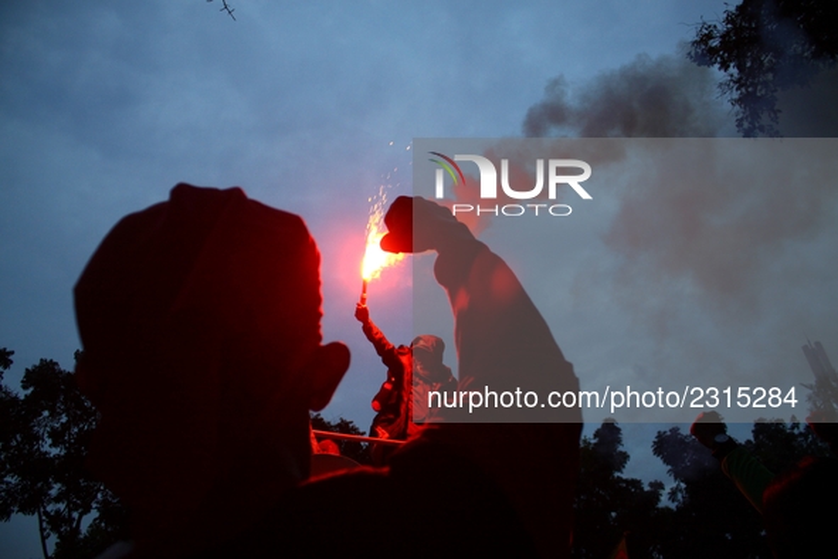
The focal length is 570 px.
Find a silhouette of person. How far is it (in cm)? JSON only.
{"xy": [406, 379], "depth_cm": 394.9}
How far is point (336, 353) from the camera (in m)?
0.810
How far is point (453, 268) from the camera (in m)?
0.956
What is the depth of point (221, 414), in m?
0.732
